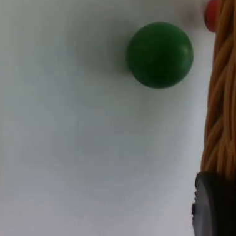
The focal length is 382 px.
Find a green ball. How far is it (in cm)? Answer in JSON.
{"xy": [160, 55], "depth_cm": 25.4}
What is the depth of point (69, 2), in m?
0.25
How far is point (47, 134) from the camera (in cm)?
25.7
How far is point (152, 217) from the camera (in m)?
0.32
